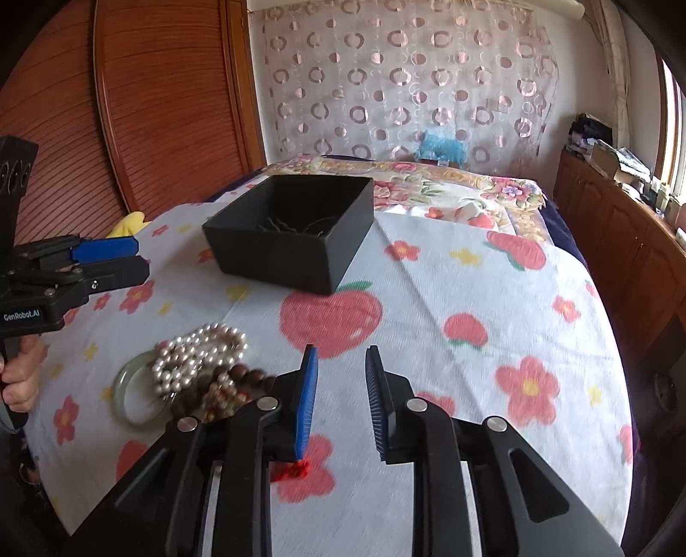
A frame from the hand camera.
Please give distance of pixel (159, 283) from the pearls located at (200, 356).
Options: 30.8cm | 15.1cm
15.1cm

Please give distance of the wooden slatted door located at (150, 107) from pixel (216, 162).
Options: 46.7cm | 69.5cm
46.7cm

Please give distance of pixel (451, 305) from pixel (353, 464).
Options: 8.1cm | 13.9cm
13.9cm

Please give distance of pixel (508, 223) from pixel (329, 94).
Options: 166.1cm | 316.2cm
166.1cm

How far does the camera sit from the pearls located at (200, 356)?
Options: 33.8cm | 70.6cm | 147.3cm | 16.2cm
16.2cm

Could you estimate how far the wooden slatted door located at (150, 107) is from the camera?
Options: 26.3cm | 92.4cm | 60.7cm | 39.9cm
60.7cm

